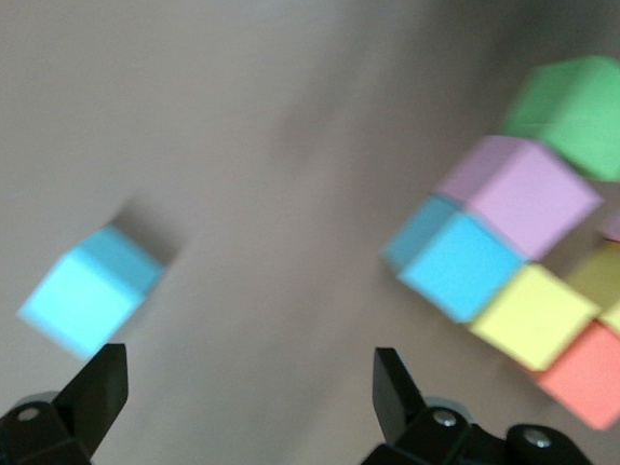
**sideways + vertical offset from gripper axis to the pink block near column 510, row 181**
right 163 millimetres, up 71 millimetres

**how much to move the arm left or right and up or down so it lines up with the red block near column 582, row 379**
right 235 millimetres, down 75 millimetres

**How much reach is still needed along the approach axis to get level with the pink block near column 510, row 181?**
116 millimetres

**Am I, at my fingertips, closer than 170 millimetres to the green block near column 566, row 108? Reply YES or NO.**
NO

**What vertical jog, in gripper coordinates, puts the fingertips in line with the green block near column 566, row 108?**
up 118 millimetres

